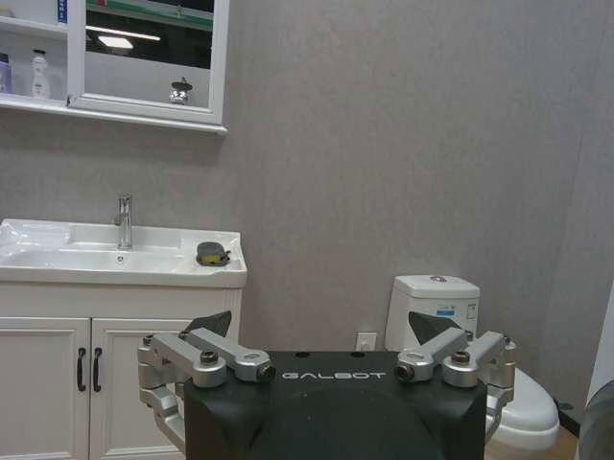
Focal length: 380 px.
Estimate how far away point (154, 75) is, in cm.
123.9
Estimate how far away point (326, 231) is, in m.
1.551
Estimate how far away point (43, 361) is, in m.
0.953
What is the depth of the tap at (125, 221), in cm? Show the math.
Physical size ≈ 19.3 cm
Edge pixels: (125, 195), (125, 249)
Size in pixels = 249 - 195 = 54 px
Depth = focal length * physical size / size in pixels = 380 * 19.3 / 54 = 135.8 cm
